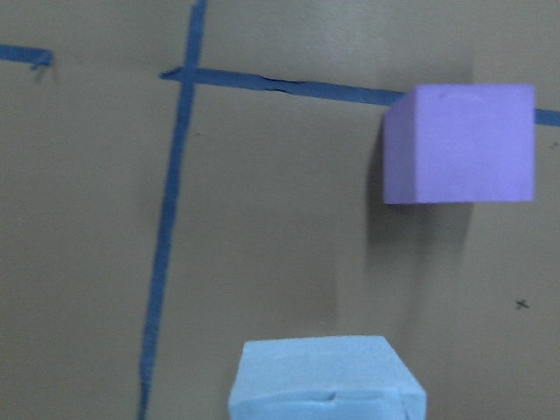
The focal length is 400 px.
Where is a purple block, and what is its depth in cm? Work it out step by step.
Pixel: (459, 140)
Edges: (459, 85), (459, 201)
Apparent size = 201 - 85 = 116 px
Real size ≈ 5.8 cm
Depth = focal length · real size / apparent size = 400 · 5.8 / 116 = 20.0 cm
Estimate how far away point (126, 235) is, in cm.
25.4
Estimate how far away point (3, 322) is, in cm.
25.3
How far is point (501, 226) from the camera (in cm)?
26.3
